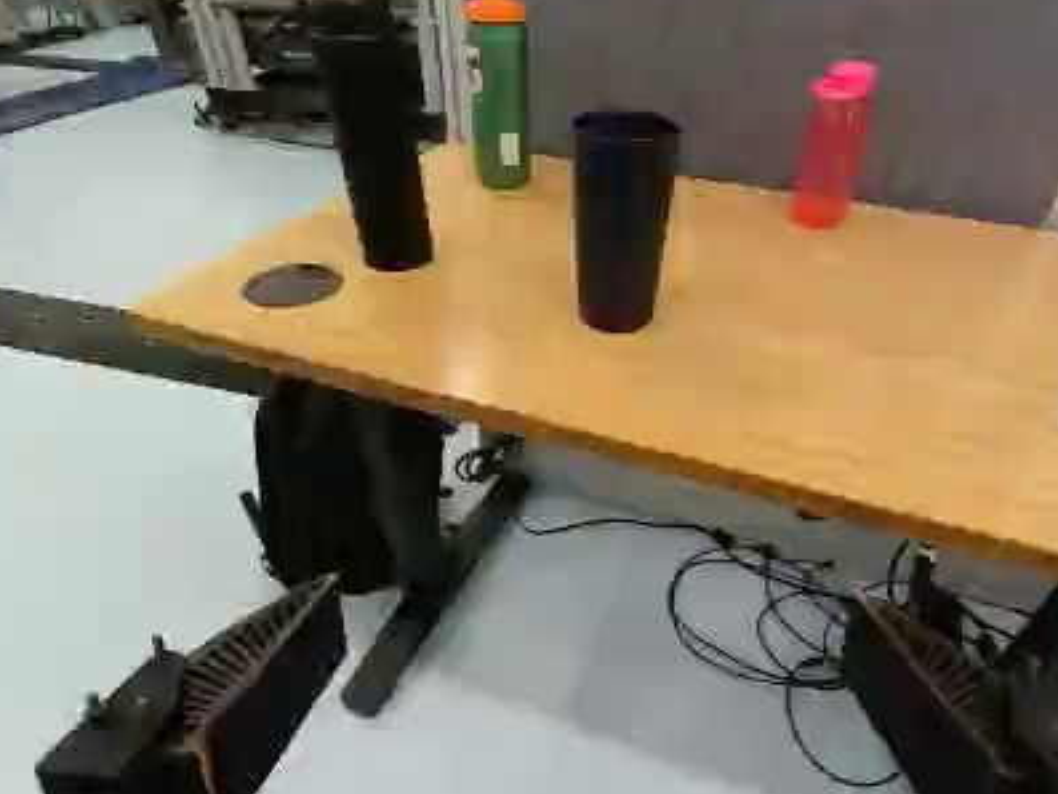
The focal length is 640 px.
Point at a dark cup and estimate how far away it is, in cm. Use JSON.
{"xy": [624, 150], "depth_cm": 46.6}
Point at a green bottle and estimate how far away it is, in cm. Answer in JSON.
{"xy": [499, 17], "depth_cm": 71.4}
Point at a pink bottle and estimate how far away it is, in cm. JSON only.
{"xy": [843, 91], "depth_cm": 67.3}
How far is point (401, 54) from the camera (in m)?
0.554
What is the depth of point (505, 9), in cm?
71.5
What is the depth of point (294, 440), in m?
1.025
